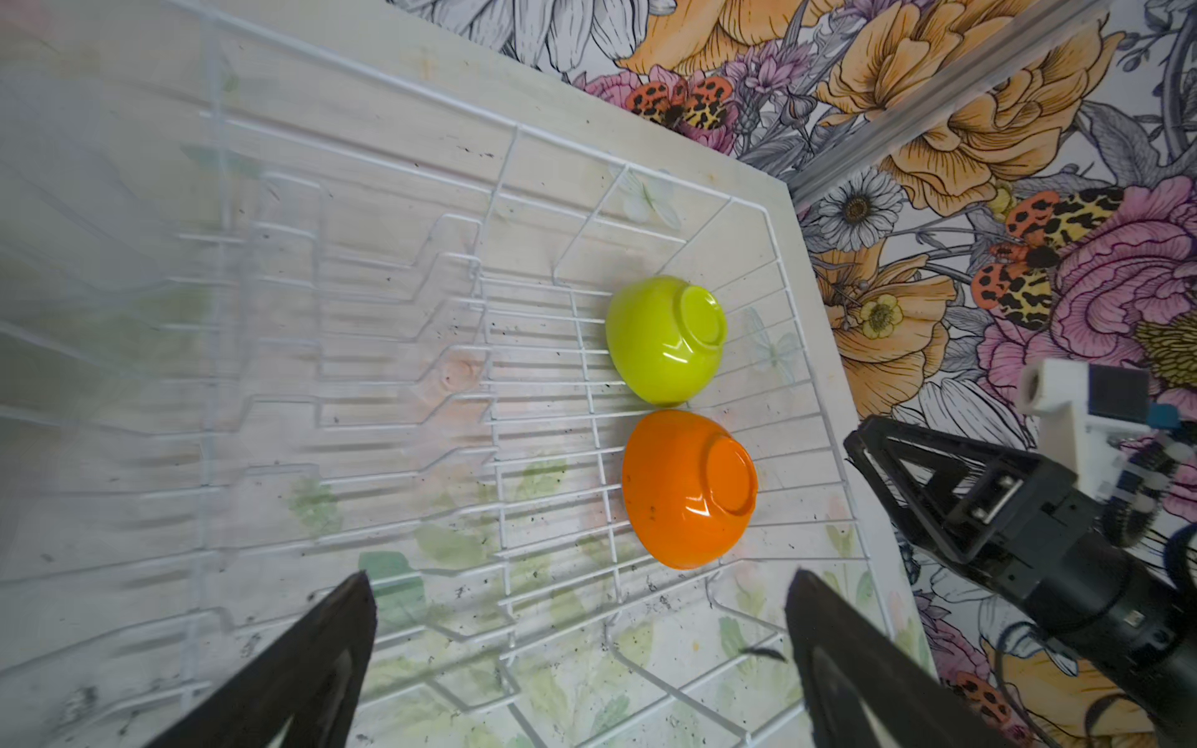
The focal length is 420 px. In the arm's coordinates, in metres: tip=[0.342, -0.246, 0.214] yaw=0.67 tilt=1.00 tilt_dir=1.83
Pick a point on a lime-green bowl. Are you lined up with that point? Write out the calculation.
Lime-green bowl: pixel (667, 323)
Spot straight below the gripper: (401, 576)
Offset right in the picture: about 0.155 m
Offset up in the picture: about 0.165 m
Picture right, in the arm's axes = (cos(yaw), sin(yaw)) = (cos(0.67), sin(0.67)) = (0.784, 0.621)
Picture up, in the arm's axes = (-sin(yaw), cos(yaw)) = (-0.621, 0.784)
Move = offset right * picture right + offset up * picture up = 0.155 * (0.784, 0.621) + 0.165 * (-0.621, 0.784) = (0.019, 0.226) m
Goal = tip + move = (0.342, -0.246) + (0.019, 0.226) = (0.361, -0.020) m
Distance to move = sqrt(0.019^2 + 0.226^2) = 0.227 m
Lined up (within 0.02 m)? 0.227 >= 0.02, so no
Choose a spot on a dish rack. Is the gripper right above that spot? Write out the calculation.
Dish rack: pixel (313, 385)
Spot straight below the gripper: (401, 576)
Offset right in the picture: about -0.066 m
Offset up in the picture: about 0.099 m
Picture right, in the arm's axes = (cos(yaw), sin(yaw)) = (cos(0.67), sin(0.67)) = (0.784, 0.621)
Picture up, in the arm's axes = (-sin(yaw), cos(yaw)) = (-0.621, 0.784)
Move = offset right * picture right + offset up * picture up = -0.066 * (0.784, 0.621) + 0.099 * (-0.621, 0.784) = (-0.113, 0.037) m
Goal = tip + move = (0.342, -0.246) + (-0.113, 0.037) = (0.229, -0.209) m
Distance to move = sqrt((-0.113)^2 + 0.037^2) = 0.119 m
Lined up (within 0.02 m)? 0.119 >= 0.02, so no
